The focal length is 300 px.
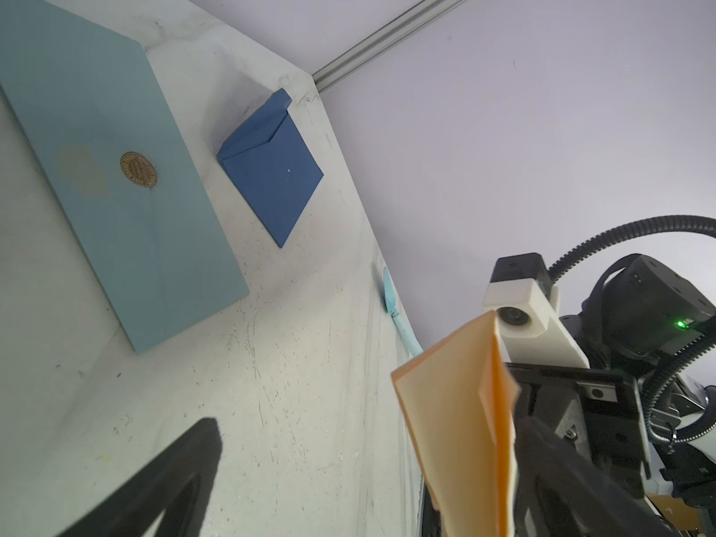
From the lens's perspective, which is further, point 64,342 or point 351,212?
point 351,212

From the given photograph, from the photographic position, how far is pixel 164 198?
0.792 ft

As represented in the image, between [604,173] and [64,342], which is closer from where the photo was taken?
[64,342]

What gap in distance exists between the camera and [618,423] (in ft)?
0.59

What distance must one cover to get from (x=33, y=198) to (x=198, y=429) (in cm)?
17.3

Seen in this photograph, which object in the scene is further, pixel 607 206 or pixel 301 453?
pixel 607 206

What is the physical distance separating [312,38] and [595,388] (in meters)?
0.63

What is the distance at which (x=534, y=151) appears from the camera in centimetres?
61.9

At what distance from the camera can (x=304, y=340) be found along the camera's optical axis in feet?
1.14

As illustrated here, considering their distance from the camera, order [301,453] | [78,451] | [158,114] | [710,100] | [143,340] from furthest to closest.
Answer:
[710,100] → [301,453] → [158,114] → [143,340] → [78,451]

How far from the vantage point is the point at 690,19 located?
0.50 m

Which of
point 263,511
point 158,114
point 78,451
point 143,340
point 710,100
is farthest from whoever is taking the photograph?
point 710,100

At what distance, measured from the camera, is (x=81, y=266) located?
18.2 centimetres

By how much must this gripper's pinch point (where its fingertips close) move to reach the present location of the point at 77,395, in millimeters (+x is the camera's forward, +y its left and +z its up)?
(68, 150, -12)

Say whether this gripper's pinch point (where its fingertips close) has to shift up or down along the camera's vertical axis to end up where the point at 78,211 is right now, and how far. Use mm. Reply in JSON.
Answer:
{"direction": "up", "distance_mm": 81}

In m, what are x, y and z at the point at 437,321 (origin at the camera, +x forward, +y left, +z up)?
(0.778, -0.209, -0.129)

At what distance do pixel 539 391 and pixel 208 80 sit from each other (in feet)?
1.35

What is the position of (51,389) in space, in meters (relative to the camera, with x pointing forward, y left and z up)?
(0.156, 0.150, -0.056)

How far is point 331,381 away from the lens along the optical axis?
0.37m

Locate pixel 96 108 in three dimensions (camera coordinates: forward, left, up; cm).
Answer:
(21.6, 18.1, 10.4)

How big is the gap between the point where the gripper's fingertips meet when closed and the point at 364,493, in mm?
333

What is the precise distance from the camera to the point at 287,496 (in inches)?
10.28

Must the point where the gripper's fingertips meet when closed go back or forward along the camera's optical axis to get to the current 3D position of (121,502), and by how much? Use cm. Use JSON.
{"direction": "back", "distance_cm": 2.9}

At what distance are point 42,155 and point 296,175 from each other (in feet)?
0.95

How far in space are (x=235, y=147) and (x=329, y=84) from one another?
1.450 feet

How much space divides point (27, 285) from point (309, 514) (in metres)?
0.26

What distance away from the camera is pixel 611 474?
0.19m
